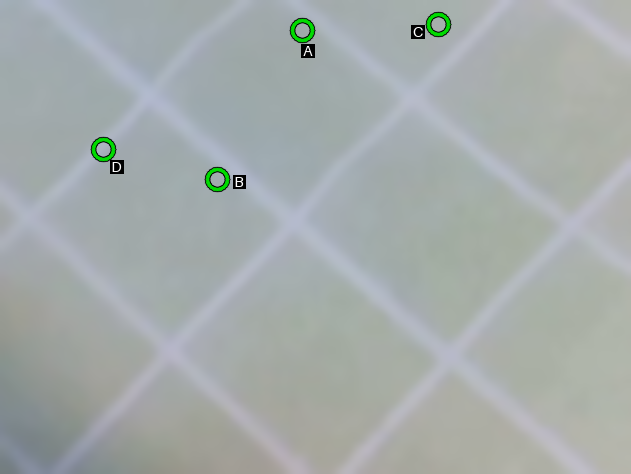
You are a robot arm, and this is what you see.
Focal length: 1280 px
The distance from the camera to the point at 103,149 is thirty-three centimetres.
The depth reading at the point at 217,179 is thirty-two centimetres.
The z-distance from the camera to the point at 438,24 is thirty-three centimetres.
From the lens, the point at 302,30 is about thirty-three centimetres away.
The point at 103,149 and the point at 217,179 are three centimetres apart.
